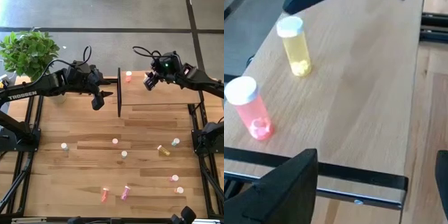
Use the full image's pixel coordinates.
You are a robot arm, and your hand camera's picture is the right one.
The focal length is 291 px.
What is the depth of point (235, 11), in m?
2.24
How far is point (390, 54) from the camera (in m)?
0.34
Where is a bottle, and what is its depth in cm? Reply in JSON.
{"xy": [294, 44], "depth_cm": 30.1}
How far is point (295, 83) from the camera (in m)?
0.32
